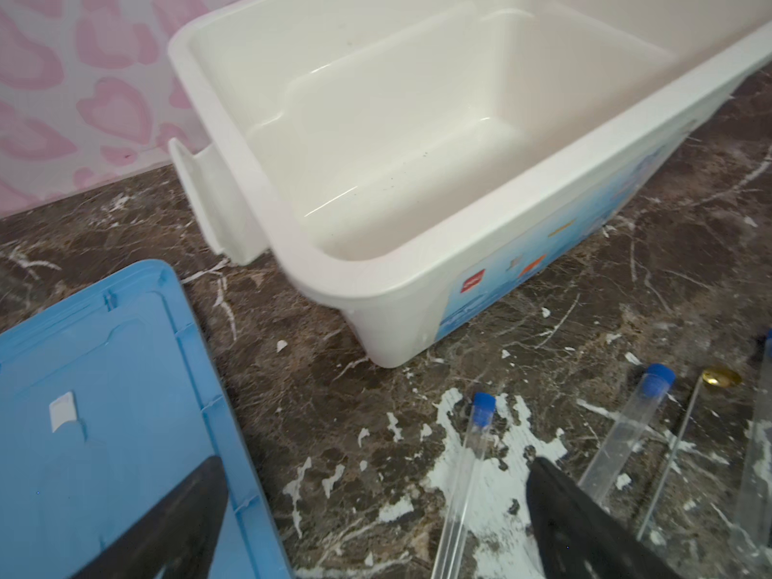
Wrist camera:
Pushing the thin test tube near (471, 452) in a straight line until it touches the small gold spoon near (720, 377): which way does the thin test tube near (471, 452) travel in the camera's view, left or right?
Right

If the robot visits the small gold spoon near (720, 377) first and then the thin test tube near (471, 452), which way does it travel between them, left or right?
Left

